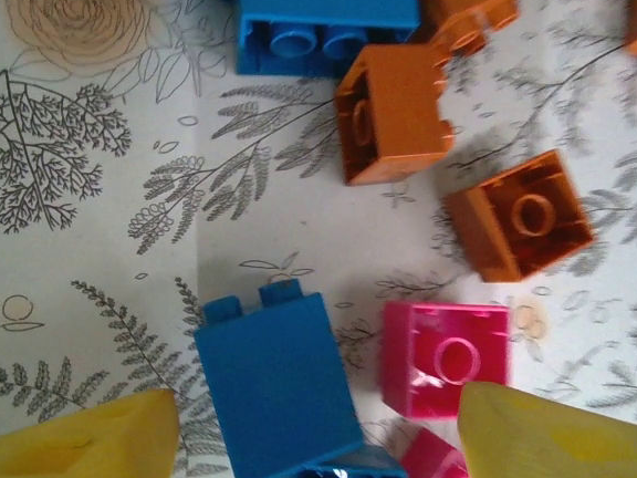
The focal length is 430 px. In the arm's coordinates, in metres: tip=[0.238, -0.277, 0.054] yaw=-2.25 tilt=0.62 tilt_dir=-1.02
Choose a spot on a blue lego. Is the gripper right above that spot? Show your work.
Blue lego: at (275, 387)
Going straight down, the gripper lands at: (310, 399)
Offset right in the image ≈ -0.008 m
Offset up in the image ≈ 0.002 m
Image right, in the arm's axes = (cos(yaw), sin(yaw)) = (cos(-2.25), sin(-2.25)) = (-0.628, -0.778)
Image up, in the arm's axes = (-sin(yaw), cos(yaw)) = (0.778, -0.628)
Move = offset right × image right + offset up × image up = -0.008 × (-0.628, -0.778) + 0.002 × (0.778, -0.628) = (0.007, 0.005) m
New position = tip + move = (0.238, -0.277) + (0.007, 0.005) = (0.245, -0.272) m
Length of the move = √(0.007² + 0.005²) = 0.009 m
Lined up (within 0.02 m)? 0.009 < 0.02, so yes
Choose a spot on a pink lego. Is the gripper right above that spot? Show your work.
Pink lego: at (447, 361)
Going straight down, the gripper lands at: (310, 399)
Offset right in the image ≈ 0.044 m
Offset up in the image ≈ 0.005 m
Image right, in the arm's axes = (cos(yaw), sin(yaw)) = (cos(-2.25), sin(-2.25)) = (-0.628, -0.778)
Image up, in the arm's axes = (-sin(yaw), cos(yaw)) = (0.778, -0.628)
Move = offset right × image right + offset up × image up = 0.044 × (-0.628, -0.778) + 0.005 × (0.778, -0.628) = (-0.024, -0.037) m
New position = tip + move = (0.238, -0.277) + (-0.024, -0.037) = (0.214, -0.314) m
Length of the move = √((-0.024)² + (-0.037)²) = 0.044 m
Lined up (within 0.02 m)? 0.044 ≥ 0.02, so no
